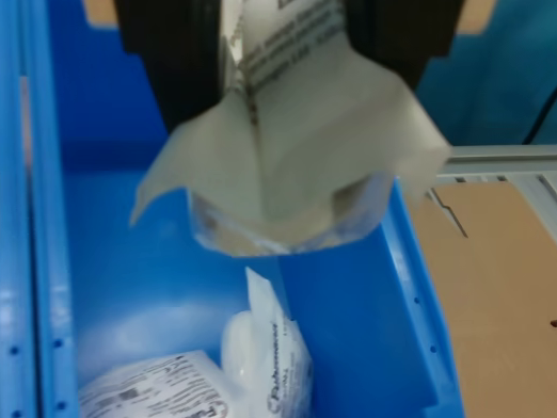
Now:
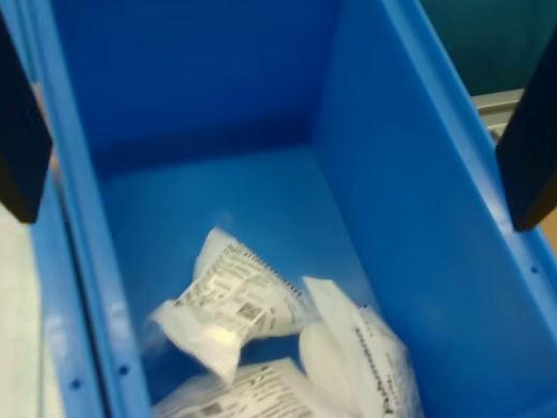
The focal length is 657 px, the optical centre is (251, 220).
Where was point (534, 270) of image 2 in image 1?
[416, 300]
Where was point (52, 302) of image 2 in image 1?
[6, 277]
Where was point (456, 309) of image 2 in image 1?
[355, 329]
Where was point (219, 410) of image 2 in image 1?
[135, 394]
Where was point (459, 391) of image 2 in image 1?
[349, 400]
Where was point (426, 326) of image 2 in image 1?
[330, 341]
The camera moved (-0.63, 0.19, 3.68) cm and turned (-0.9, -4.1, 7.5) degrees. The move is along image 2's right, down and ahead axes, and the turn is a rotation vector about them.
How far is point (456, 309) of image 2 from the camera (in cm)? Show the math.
Same point in image 1: (355, 329)
Lens distortion: small
Corrected for the turn = (355, 329) rotated by (0.9, 4.1, -7.5) degrees = (416, 302)
Disparity in x = 416 - 456 = -40 px
Pixels from centre = 416 - 251 = 165 px
Depth = (focal length * move right - pixels from centre * move ahead) / disparity = (657 * (-0.63) - 165 * 3.68) / (-40) = (-413.91 - 607.2) / (-40) = -1021.11 / (-40) = 25.5 cm
